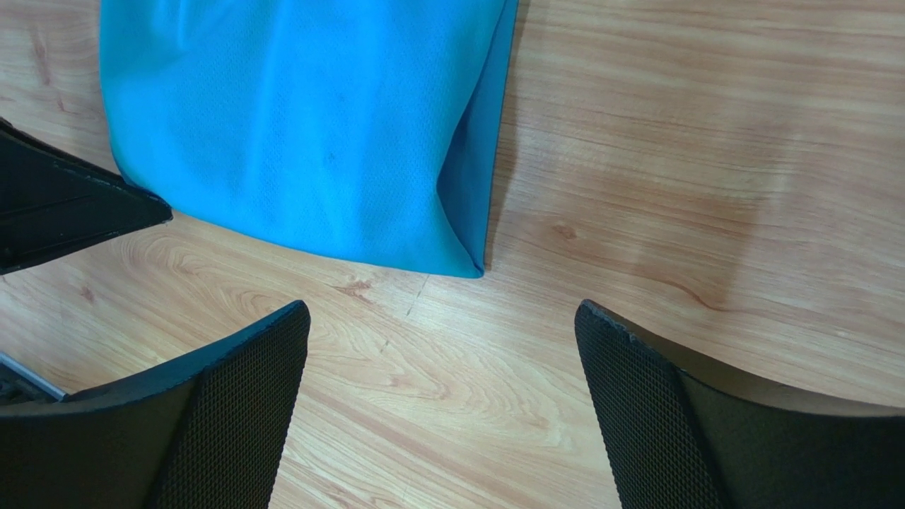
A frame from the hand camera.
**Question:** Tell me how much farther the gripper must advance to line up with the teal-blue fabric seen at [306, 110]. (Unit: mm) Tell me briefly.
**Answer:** 86 millimetres along the approach axis.

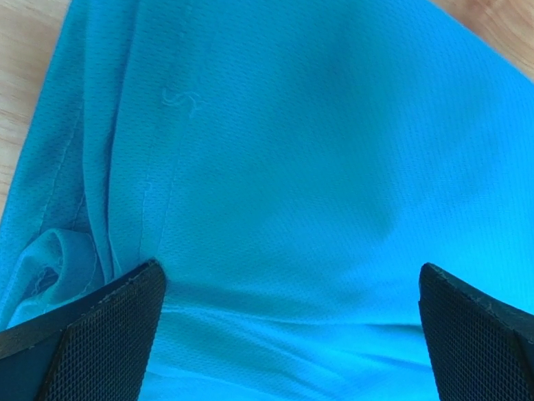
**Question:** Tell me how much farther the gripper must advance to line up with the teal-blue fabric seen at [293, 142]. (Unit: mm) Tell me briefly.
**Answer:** 26 millimetres along the approach axis.

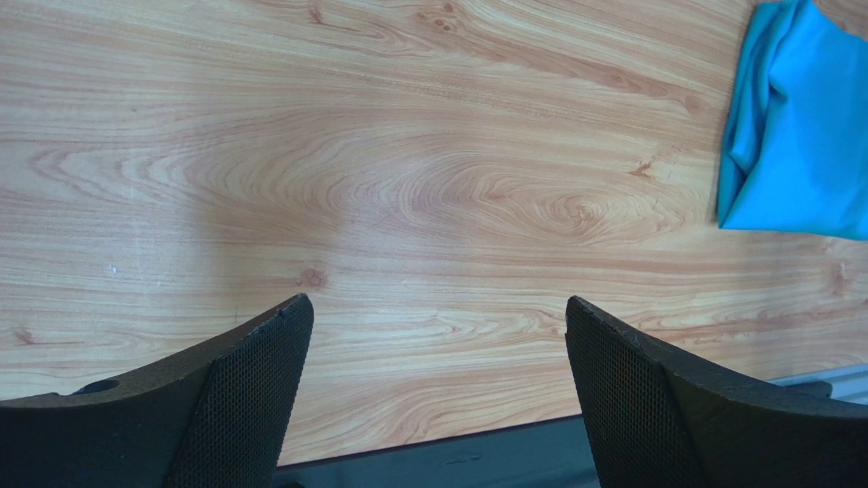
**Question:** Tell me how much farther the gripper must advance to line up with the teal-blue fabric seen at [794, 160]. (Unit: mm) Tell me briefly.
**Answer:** 226 millimetres along the approach axis.

